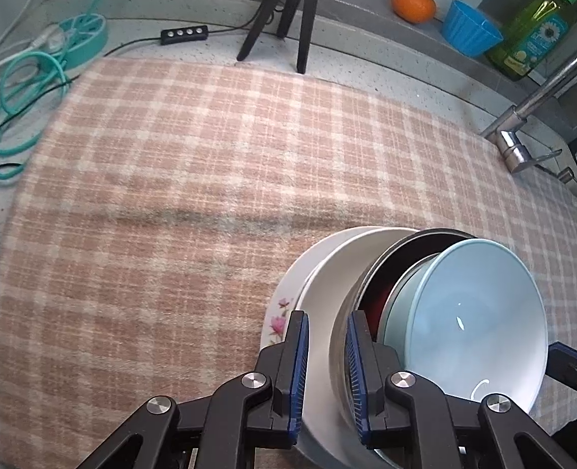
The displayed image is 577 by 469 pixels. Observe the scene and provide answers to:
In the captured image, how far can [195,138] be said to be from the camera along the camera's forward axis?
0.885ft

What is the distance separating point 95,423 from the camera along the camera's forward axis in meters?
0.16

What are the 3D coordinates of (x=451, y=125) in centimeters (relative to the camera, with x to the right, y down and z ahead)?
(22.6, -15.6, 38.0)

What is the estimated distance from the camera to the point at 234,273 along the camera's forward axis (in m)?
0.23

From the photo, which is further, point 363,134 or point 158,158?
point 363,134

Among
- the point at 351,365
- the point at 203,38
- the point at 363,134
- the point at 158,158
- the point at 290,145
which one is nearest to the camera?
the point at 351,365

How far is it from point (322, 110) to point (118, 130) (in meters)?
0.22

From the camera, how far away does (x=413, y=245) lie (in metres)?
0.16

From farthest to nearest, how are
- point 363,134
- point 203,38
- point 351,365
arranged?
point 203,38
point 363,134
point 351,365

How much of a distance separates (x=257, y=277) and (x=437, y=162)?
26.0cm

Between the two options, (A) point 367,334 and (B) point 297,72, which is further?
(B) point 297,72

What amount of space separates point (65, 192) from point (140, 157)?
0.250 ft

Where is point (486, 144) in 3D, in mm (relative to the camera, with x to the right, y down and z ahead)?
(296, -140, 390)

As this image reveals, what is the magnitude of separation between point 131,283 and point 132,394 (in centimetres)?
8.1

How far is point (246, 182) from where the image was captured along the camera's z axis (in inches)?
10.32

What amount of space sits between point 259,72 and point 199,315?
0.27 meters

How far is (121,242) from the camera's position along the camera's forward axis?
221 millimetres

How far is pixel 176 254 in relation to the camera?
8.99 inches

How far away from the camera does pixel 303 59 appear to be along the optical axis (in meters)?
0.37

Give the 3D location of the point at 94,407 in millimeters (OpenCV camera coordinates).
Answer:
(-145, 121, 168)

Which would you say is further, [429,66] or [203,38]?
[429,66]

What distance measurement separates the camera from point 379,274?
14.7 centimetres

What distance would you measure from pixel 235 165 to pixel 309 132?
0.295 feet
